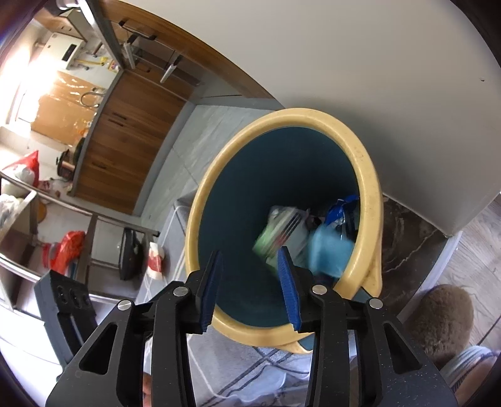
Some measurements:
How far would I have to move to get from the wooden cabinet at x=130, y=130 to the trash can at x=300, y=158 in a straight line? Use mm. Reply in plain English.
Somewhere around 1597 millimetres.

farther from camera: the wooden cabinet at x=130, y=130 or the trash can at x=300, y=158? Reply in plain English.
The wooden cabinet, I'd say.

